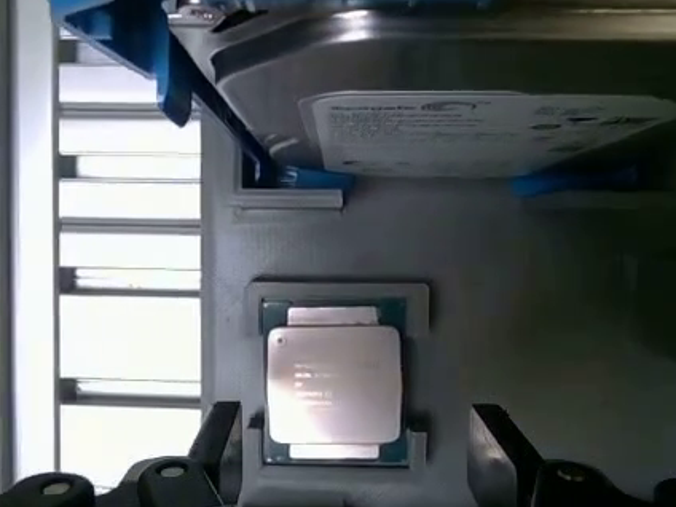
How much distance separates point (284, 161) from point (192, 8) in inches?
3.91

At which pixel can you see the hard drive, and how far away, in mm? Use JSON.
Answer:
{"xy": [482, 128], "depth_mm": 113}

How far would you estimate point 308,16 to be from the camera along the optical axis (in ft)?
0.210

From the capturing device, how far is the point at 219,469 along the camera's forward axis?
0.113m

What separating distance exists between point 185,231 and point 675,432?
0.177 meters

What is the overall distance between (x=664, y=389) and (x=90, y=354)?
0.643 ft

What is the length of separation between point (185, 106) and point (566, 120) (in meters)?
0.062

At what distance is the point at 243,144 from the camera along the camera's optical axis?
0.488ft

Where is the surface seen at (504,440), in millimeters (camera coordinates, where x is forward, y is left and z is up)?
(127, -33, -37)

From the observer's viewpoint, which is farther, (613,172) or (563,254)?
(563,254)

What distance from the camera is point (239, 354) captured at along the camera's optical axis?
0.693ft

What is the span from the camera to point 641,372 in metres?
0.212

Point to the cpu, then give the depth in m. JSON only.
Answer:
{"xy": [334, 388], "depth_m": 0.198}

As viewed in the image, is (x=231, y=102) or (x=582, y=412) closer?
(x=231, y=102)

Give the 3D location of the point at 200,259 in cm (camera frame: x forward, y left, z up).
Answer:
(21.0, 4.7, -0.2)

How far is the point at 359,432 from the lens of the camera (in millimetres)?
198

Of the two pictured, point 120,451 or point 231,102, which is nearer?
point 231,102

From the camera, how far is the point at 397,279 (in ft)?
0.689

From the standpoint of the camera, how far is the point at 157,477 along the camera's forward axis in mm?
103
